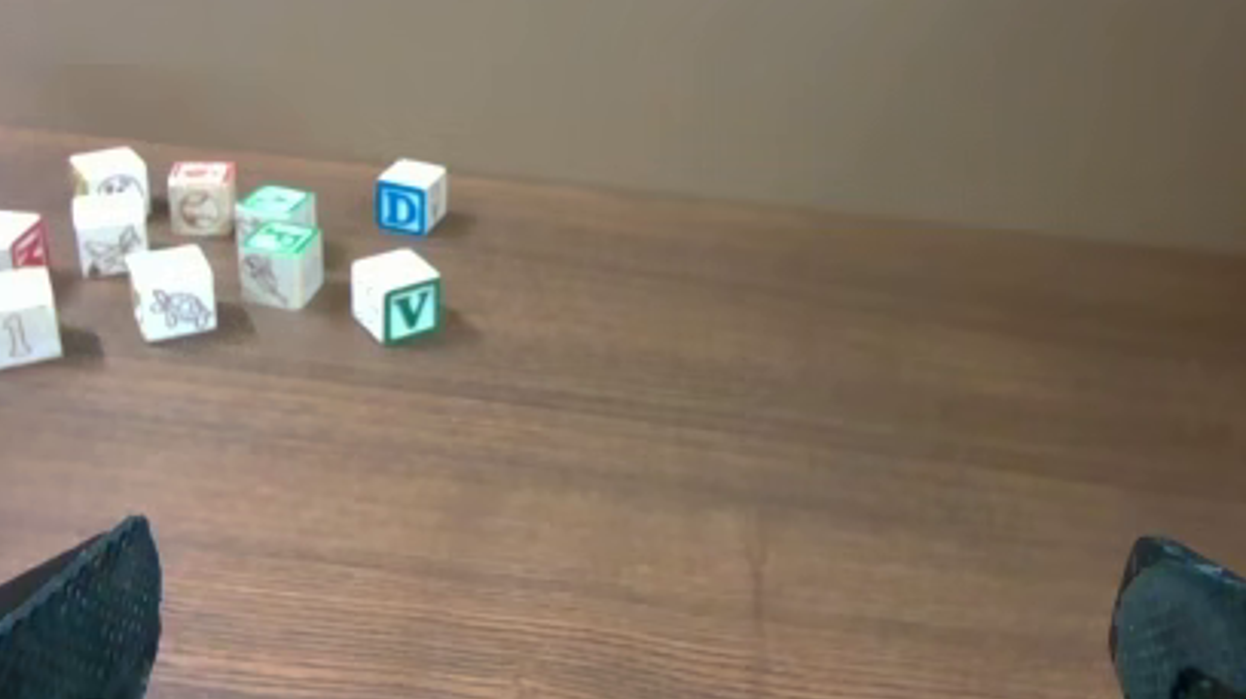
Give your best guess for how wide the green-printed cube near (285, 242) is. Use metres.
0.037 m

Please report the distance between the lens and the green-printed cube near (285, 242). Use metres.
0.455 m

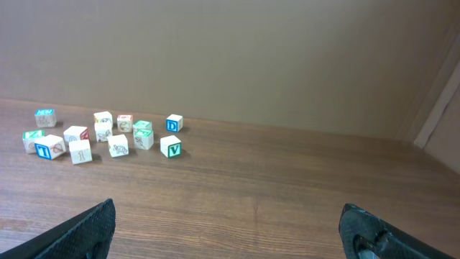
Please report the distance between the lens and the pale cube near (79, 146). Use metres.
0.398 m

